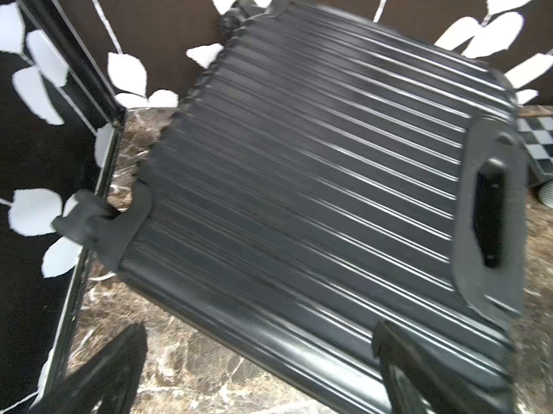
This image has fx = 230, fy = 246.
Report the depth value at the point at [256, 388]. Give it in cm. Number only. 33.3
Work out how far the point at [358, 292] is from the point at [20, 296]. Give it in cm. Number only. 44.2
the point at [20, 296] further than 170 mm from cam Yes.
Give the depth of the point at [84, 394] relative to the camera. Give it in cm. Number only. 6.0
